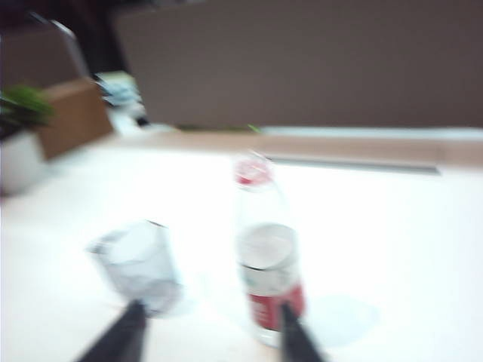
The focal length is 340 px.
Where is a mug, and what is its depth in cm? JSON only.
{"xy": [139, 264], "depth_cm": 39.7}
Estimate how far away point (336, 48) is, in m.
0.67
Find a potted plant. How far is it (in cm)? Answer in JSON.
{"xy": [23, 144], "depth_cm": 84.2}
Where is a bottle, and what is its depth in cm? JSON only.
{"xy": [265, 256], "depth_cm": 30.4}
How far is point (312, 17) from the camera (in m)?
0.66
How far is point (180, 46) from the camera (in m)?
0.84
